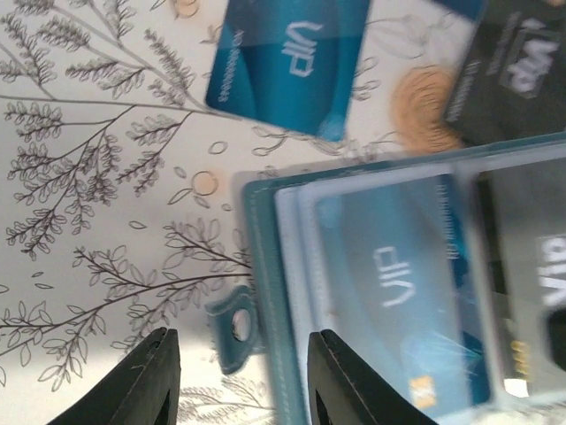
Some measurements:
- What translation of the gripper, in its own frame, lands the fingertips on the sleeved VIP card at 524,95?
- 4.5 inches to the right, then 1.9 inches up, then 3.5 inches forward.
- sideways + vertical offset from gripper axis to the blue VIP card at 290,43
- 0.6 inches to the right, then 2.7 inches up.
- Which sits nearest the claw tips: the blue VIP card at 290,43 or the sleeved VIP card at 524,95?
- The blue VIP card.
